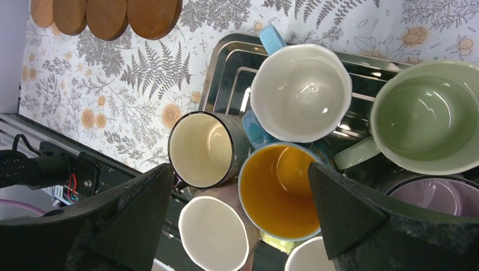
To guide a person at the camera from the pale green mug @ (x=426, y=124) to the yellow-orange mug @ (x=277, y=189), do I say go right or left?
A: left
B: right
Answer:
A
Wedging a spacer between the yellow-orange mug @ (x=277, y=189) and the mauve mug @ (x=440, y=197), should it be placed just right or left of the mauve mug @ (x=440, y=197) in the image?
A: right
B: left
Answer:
B
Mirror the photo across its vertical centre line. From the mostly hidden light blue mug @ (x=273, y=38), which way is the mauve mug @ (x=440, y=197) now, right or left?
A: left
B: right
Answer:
A
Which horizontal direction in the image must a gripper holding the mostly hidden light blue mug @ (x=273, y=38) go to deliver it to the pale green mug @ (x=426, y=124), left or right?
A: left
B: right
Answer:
B
